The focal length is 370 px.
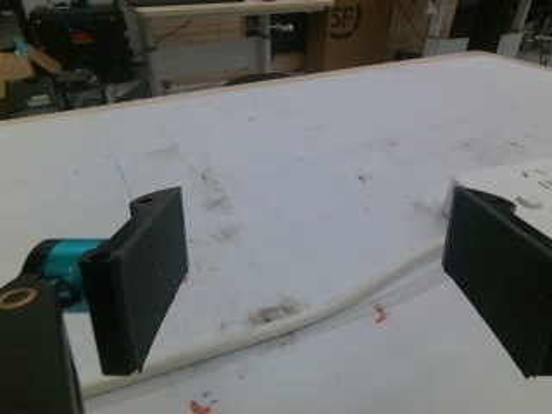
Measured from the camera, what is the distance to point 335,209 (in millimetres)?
268

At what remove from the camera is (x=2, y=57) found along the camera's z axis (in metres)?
2.032

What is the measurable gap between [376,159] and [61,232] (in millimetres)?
252

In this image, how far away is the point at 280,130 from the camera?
0.379m

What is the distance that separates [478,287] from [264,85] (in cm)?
45.1

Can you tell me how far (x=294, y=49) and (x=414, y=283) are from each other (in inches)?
111.26

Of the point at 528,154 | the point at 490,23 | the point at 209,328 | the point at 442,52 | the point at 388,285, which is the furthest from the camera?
the point at 442,52

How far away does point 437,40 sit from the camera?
219.5 centimetres

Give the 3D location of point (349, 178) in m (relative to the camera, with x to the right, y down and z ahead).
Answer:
(0.060, -0.023, 0.304)

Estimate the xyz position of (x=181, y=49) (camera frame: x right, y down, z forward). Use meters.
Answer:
(-0.458, -0.772, 1.822)

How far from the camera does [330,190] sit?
28.9cm

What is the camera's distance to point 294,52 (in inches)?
109.11

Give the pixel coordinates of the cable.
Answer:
[306, 314]

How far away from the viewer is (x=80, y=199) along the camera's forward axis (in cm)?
27.4

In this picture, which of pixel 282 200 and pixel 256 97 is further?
pixel 256 97

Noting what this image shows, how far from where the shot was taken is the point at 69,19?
7.448 feet

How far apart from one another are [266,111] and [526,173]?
26.3 cm

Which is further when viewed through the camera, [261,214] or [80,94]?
[80,94]
